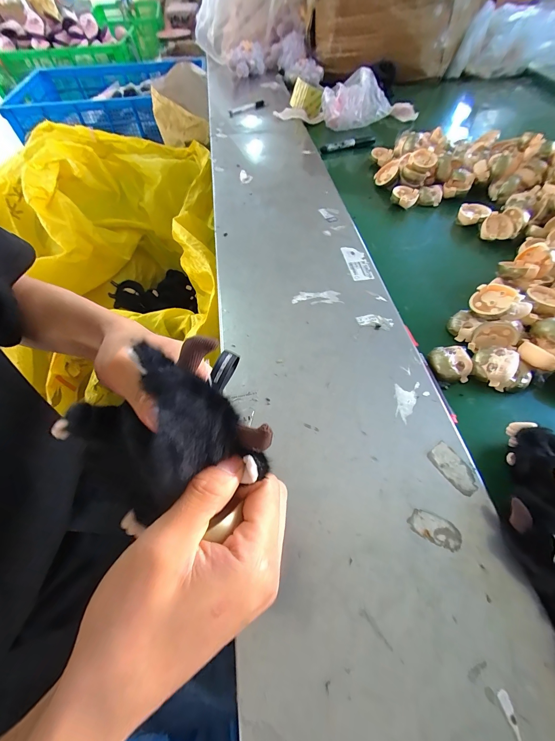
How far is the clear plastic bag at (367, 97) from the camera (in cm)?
74.9
